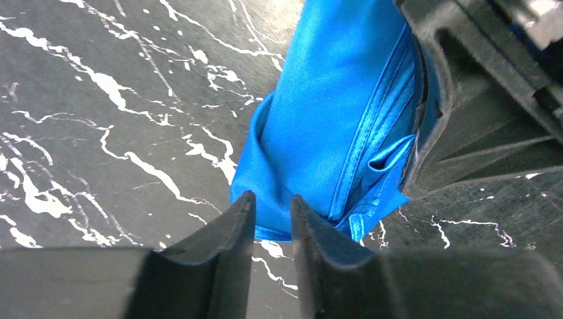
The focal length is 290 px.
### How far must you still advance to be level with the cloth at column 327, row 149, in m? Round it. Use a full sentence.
Looking down the gripper's axis, the fingertips are behind the cloth at column 327, row 149 by 0.04 metres.

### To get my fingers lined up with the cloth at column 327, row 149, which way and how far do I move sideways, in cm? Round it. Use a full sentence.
Laterally, the cloth at column 327, row 149 lies away from the gripper tips by 3 centimetres right.

